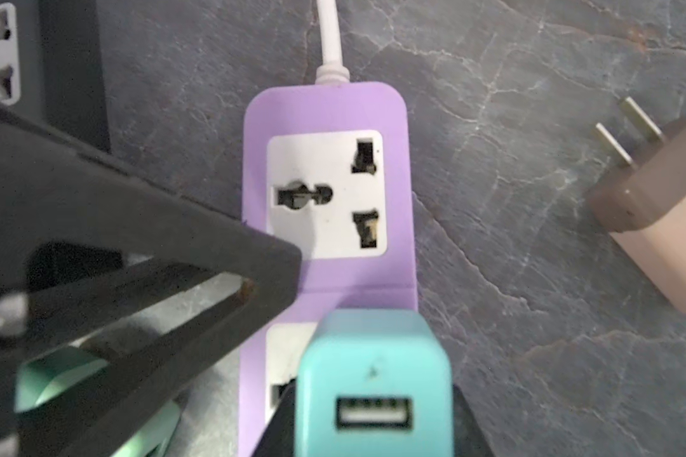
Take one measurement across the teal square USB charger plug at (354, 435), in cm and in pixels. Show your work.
Physical size ≈ 2.6 cm
Edges: (293, 435), (453, 435)
Apparent size = 453 - 293 = 160 px
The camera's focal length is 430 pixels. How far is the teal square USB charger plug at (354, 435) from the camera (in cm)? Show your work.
Distance = focal length × physical size / apparent size = 430 × 2.6 / 160 = 7.0 cm
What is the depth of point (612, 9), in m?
0.161
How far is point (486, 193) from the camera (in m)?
0.150
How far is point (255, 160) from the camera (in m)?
0.125
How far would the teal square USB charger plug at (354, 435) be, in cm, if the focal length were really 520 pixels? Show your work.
Distance = focal length × physical size / apparent size = 520 × 2.6 / 160 = 8.4 cm
